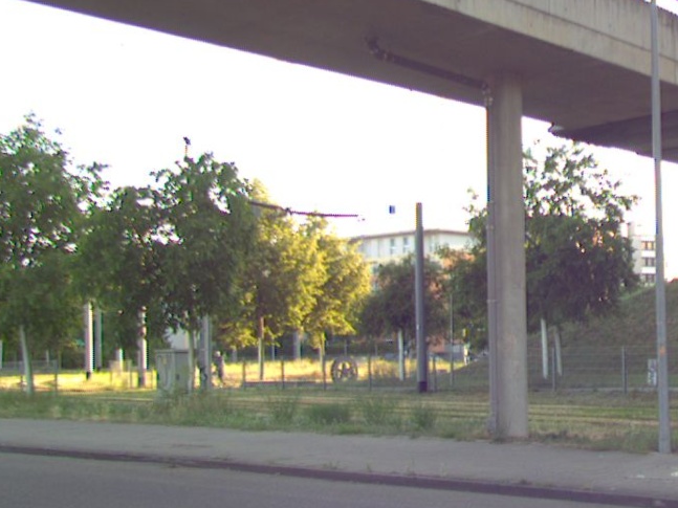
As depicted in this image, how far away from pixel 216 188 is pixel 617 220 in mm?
14175

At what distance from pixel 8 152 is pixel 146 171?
21.8ft

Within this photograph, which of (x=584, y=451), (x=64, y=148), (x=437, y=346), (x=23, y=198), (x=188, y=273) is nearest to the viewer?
(x=584, y=451)

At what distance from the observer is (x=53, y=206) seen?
96.2 feet

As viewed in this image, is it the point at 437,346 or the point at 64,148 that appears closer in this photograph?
the point at 64,148

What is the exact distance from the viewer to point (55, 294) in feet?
94.6

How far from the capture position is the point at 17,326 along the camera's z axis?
95.0 ft

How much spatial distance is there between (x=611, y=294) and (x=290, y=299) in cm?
2592

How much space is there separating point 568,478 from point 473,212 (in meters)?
25.9

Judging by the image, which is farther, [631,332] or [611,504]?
[631,332]

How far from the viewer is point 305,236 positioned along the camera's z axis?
62650 mm

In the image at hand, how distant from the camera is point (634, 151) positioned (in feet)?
77.3

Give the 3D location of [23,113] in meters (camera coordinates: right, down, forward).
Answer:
(-8.04, -3.51, 29.79)

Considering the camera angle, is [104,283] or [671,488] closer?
[671,488]

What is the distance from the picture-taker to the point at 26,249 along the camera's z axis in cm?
3129

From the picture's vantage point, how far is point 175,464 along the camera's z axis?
15.6 meters

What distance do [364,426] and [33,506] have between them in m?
9.92

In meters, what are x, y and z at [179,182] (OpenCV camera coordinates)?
(-3.44, -1.51, 24.71)

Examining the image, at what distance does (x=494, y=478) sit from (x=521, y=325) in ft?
16.9

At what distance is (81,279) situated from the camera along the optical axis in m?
24.9

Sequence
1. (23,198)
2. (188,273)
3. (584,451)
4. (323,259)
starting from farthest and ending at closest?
(323,259), (23,198), (188,273), (584,451)

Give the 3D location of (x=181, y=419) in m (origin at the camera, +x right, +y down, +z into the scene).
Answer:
(-3.37, 3.56, 23.81)

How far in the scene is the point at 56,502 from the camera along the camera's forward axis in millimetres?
11639
